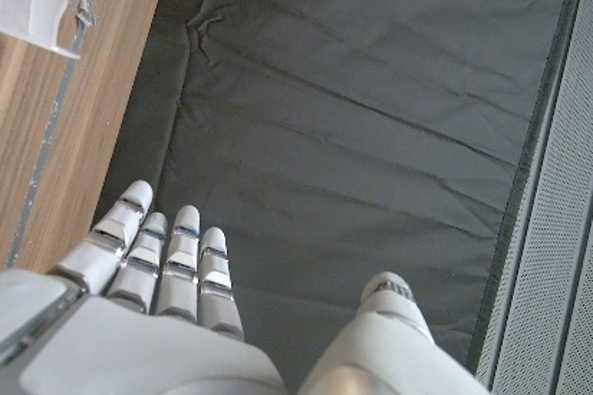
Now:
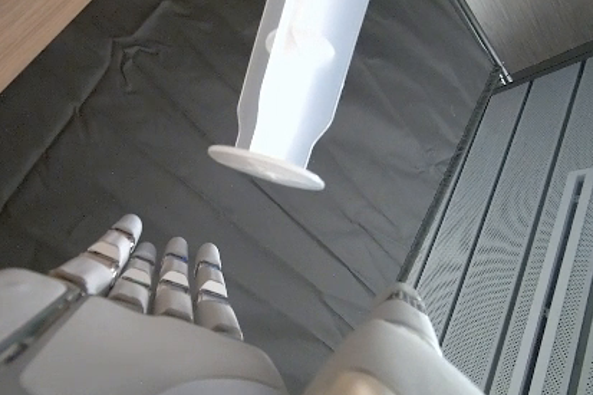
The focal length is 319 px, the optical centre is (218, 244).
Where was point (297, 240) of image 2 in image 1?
[404, 137]
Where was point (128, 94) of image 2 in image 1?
[212, 68]
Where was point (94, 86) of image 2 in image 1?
[184, 75]
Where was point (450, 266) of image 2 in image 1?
[591, 98]
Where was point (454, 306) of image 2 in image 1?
out of view
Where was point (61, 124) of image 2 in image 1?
[171, 119]
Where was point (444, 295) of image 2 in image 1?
[590, 134]
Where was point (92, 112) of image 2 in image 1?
[190, 98]
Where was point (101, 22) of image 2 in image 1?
[171, 14]
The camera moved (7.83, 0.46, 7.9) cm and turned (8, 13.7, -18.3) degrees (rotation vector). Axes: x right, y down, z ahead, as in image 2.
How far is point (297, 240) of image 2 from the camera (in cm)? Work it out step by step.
In image 1: (404, 137)
Lens distortion: small, but non-square pixels can throw off triangulation
Depth by eye: about 66.8 cm
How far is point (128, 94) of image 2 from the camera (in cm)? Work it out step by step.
In image 1: (212, 68)
Lens distortion: small, but non-square pixels can throw off triangulation
Depth by eye: about 52.6 cm
